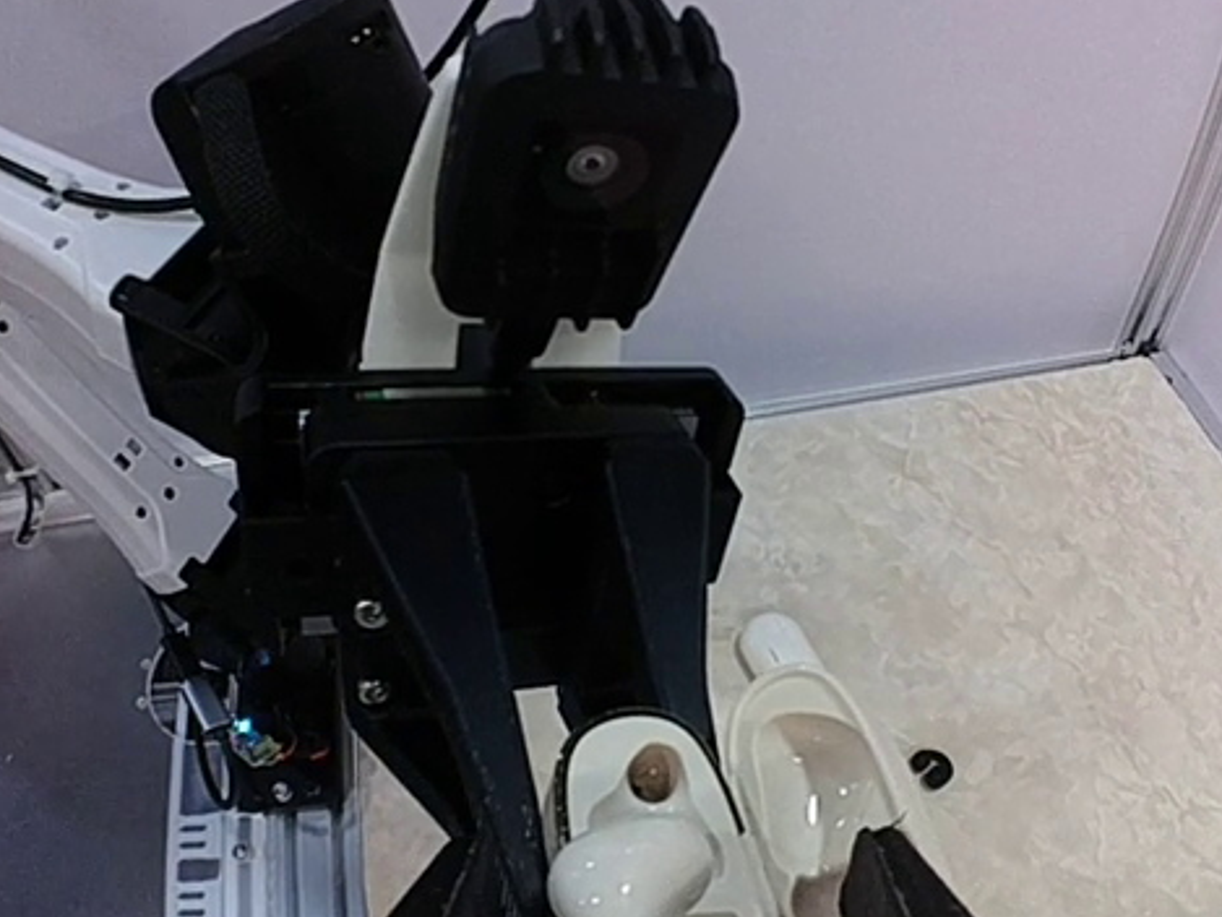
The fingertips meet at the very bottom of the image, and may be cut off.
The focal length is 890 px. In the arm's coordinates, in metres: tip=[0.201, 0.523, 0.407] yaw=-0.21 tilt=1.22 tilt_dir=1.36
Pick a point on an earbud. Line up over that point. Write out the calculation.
Earbud: at (626, 879)
Going straight down, the gripper lands at: (673, 876)
Gap right in the picture ≈ -0.006 m
Gap up in the picture ≈ -0.002 m
Picture right, in the arm's axes = (cos(yaw), sin(yaw)) = (cos(-0.21), sin(-0.21)) = (0.978, -0.208)
Picture up, in the arm's axes = (-sin(yaw), cos(yaw)) = (0.208, 0.978)
Move = gap right * picture right + gap up * picture up = -0.006 * (0.978, -0.208) + (-0.002) * (0.208, 0.978) = (-0.006, -0.001) m
Goal = tip + move = (0.201, 0.523) + (-0.006, -0.001) = (0.195, 0.522) m
Distance to move = sqrt((-0.006)^2 + (-0.001)^2) = 0.006 m
Lined up to begin with (within 0.02 m)? 0.006 < 0.02, so yes
